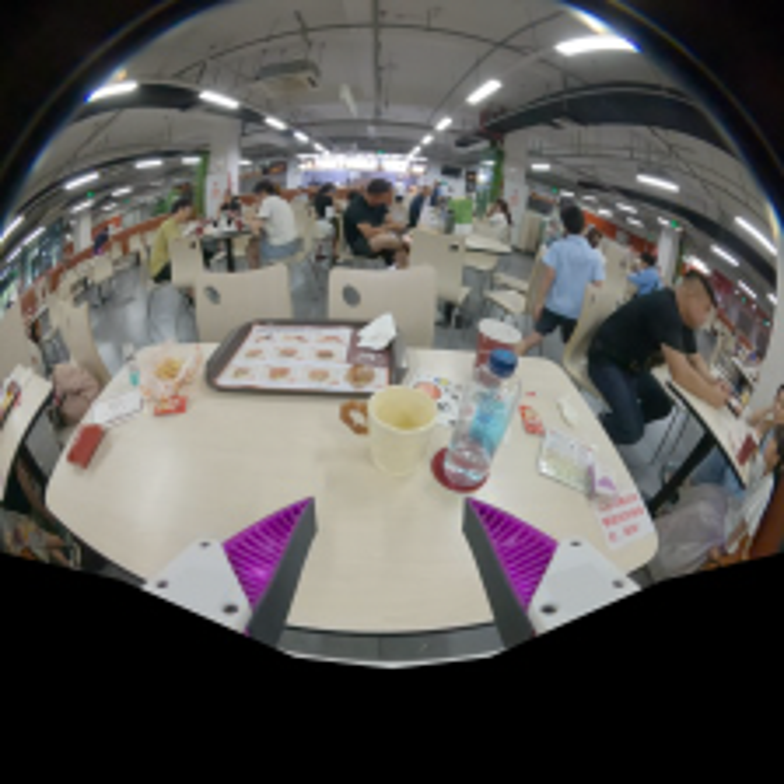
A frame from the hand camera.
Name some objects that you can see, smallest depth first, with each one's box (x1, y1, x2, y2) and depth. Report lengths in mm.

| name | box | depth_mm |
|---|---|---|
| clear plastic water bottle | [444, 350, 522, 486] | 324 |
| yellow cup | [340, 385, 438, 476] | 462 |
| red sauce packet | [154, 396, 186, 416] | 488 |
| red sauce packet | [518, 406, 546, 438] | 550 |
| red and white paper cup | [476, 318, 522, 368] | 563 |
| brown serving tray | [206, 318, 410, 399] | 650 |
| white crumpled napkin | [357, 315, 396, 350] | 707 |
| beige chair | [196, 266, 294, 343] | 860 |
| beige chair | [329, 266, 438, 346] | 911 |
| beige chair | [564, 287, 616, 399] | 1215 |
| beige chair | [168, 238, 203, 290] | 1708 |
| beige chair | [410, 231, 469, 322] | 1724 |

